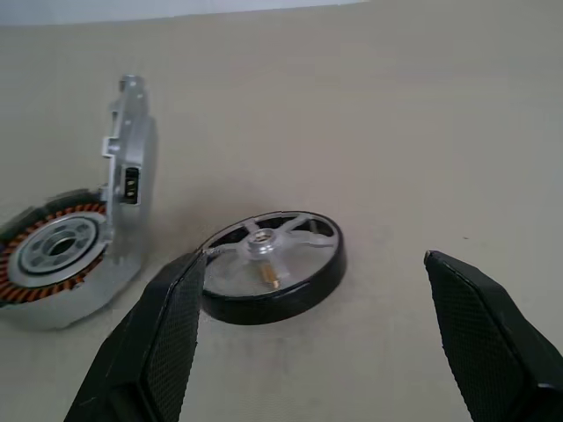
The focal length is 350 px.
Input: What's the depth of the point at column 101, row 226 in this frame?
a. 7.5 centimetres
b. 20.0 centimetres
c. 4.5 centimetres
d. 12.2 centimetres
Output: b. 20.0 centimetres
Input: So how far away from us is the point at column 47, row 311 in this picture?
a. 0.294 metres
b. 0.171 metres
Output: b. 0.171 metres
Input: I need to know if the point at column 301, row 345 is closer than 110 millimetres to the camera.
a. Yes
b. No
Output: b. No
